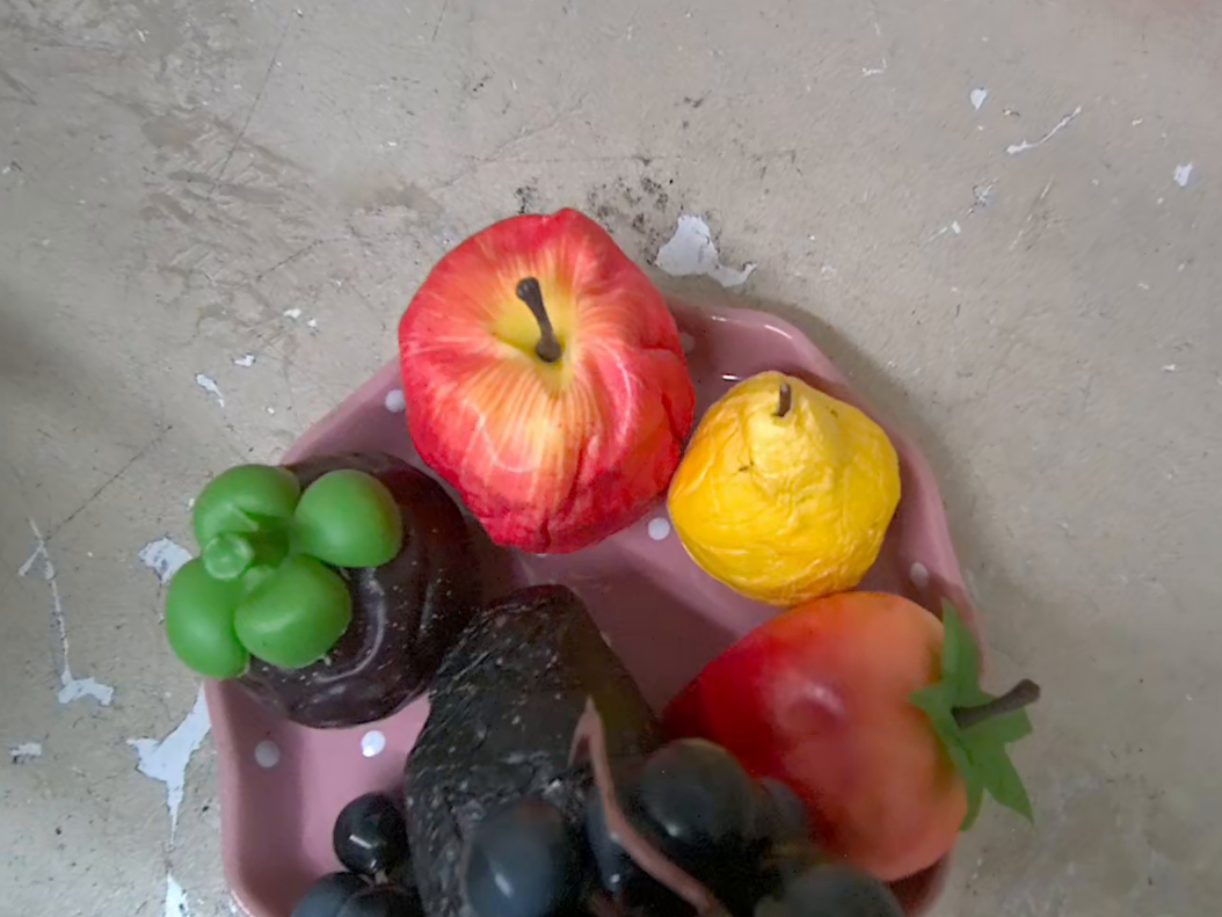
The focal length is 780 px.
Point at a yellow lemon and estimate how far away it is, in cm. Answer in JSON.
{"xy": [790, 475], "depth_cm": 16.8}
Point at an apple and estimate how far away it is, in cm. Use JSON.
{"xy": [543, 364], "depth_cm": 16.2}
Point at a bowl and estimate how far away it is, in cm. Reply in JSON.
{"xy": [288, 770], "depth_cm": 20.3}
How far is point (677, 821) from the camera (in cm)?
10.8
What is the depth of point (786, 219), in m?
0.256
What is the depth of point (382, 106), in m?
0.266
